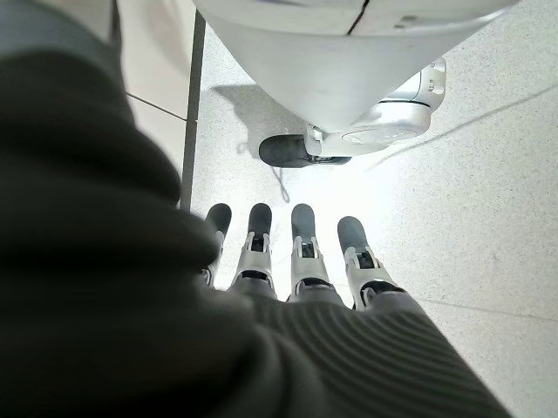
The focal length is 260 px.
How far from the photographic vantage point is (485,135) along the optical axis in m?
0.476

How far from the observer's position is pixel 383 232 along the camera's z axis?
1.736ft

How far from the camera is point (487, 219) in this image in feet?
1.592

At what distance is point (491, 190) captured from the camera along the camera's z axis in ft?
1.578

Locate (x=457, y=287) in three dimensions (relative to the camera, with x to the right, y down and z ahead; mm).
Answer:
(392, 150, 506)

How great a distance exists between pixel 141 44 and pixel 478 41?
0.582 m

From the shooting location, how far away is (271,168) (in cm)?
56.7

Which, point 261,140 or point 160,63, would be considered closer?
point 160,63

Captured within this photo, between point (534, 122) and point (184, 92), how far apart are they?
0.641m

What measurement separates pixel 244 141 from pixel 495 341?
0.649m

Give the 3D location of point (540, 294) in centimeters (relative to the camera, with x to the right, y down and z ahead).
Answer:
(54.0, 15.9, 47.7)

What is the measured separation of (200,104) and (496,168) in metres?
0.599

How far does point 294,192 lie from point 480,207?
1.155 ft

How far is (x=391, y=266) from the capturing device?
52.9cm

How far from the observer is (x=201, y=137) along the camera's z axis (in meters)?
0.579

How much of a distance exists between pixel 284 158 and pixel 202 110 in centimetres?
21.8

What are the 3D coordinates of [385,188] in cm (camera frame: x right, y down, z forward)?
(25.8, -4.7, 52.1)

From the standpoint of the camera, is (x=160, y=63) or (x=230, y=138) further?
(x=230, y=138)

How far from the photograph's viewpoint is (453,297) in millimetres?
508

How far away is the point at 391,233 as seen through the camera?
0.525 m
